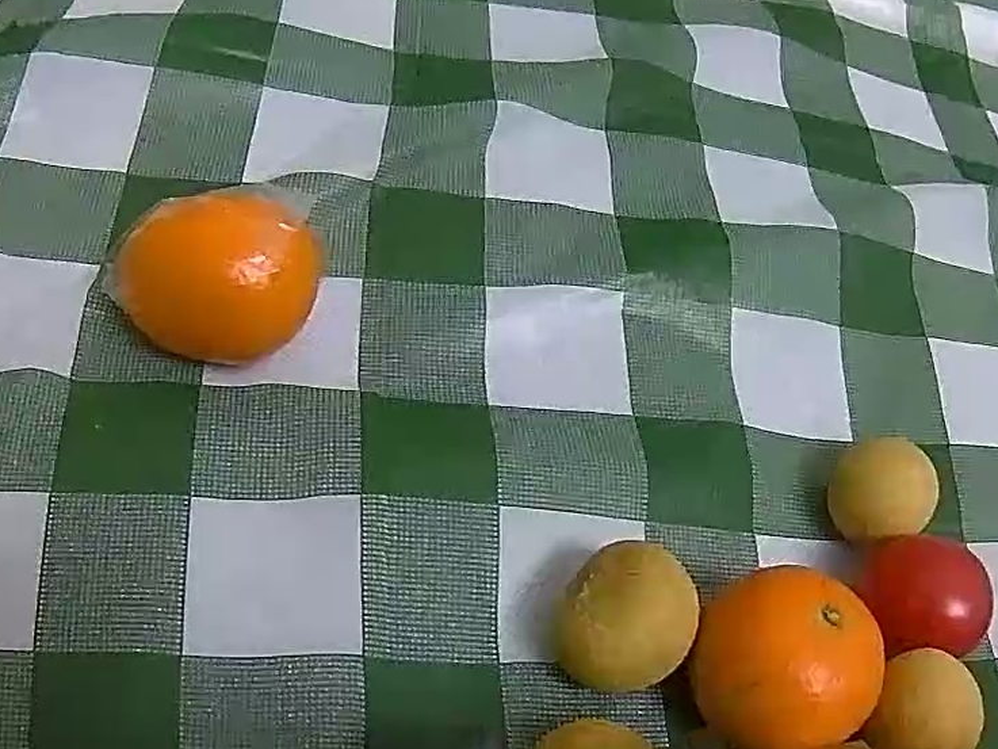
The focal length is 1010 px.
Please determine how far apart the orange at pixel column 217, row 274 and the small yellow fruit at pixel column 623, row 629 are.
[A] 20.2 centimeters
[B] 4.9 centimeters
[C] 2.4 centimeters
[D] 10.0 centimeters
[D] 10.0 centimeters
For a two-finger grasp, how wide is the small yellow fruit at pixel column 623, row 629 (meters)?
0.026 meters
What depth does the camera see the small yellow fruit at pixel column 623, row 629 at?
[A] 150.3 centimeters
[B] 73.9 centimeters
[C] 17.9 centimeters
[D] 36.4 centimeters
[C] 17.9 centimeters
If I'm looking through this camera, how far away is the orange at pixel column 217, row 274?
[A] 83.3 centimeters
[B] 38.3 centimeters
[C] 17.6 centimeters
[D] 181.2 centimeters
[C] 17.6 centimeters
